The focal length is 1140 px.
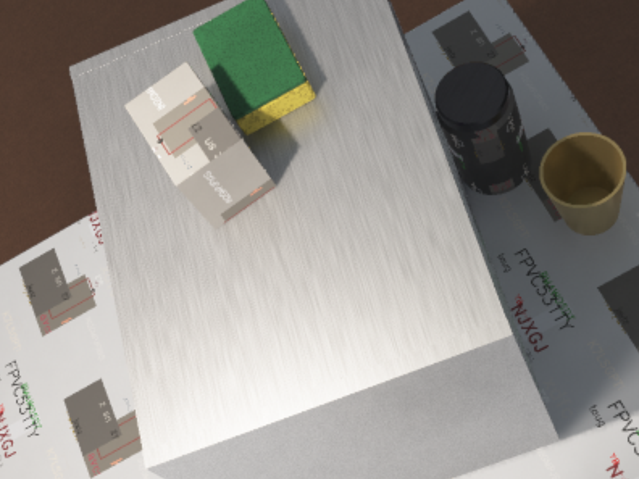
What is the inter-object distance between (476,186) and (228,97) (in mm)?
332

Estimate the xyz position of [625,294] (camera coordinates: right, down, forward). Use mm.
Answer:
(285, 51, 1059)

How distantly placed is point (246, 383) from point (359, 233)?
138 millimetres

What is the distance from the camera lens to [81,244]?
127.0 cm

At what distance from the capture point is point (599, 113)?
2139mm

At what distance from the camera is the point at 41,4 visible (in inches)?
106.16

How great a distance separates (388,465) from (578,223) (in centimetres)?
29.6

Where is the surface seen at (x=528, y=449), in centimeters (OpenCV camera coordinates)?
(18.8, 18.8, 101.8)

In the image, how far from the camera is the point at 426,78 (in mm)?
1224

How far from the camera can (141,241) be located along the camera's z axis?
90.0 cm

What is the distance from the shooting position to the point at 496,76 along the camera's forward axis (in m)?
1.032

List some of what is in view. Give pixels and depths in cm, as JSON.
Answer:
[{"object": "sponge", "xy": [252, 65], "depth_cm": 89.9}, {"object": "cup", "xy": [584, 181], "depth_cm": 110.4}, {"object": "jar", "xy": [483, 128], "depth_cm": 102.6}, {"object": "box", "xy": [199, 145], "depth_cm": 82.5}]

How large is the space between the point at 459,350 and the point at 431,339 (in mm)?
22

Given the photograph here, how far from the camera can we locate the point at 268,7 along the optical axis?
3.026ft

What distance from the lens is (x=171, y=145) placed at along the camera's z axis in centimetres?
83.2
